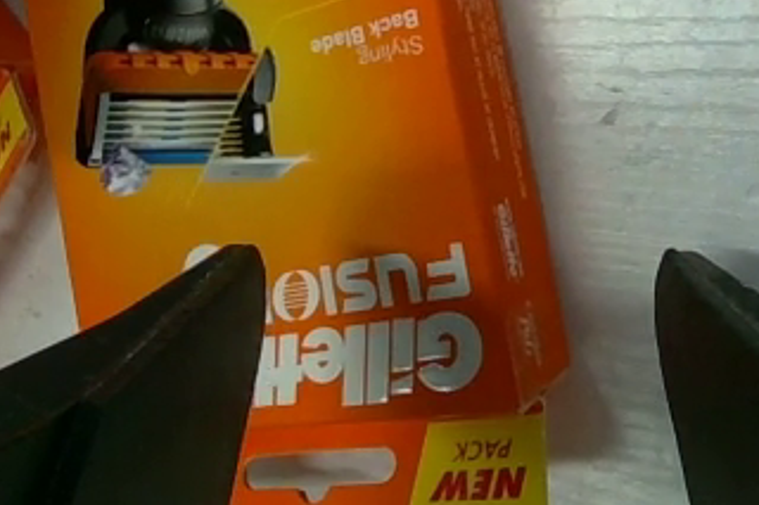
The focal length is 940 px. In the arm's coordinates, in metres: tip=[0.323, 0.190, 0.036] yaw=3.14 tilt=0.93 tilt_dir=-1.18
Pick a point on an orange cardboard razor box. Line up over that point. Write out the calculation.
Orange cardboard razor box: pixel (271, 50)
Where the gripper would land: (465, 247)
Offset right in the picture ≈ -0.040 m
Offset up in the picture ≈ 0.034 m
Picture right, in the arm's axes = (cos(yaw), sin(yaw)) = (cos(3.14), sin(3.14)) = (-1.000, 0.002)
Picture up, in the arm's axes = (-sin(yaw), cos(yaw)) = (-0.002, -1.000)
Move = offset right * picture right + offset up * picture up = -0.040 * (-1.000, 0.002) + 0.034 * (-0.002, -1.000) = (0.040, -0.034) m
Target = tip + move = (0.323, 0.190) + (0.040, -0.034) = (0.363, 0.156) m
Length of the move = sqrt(0.040^2 + (-0.034)^2) = 0.052 m
Lined up before moving (within 0.02 m)? 0.052 >= 0.02, so no
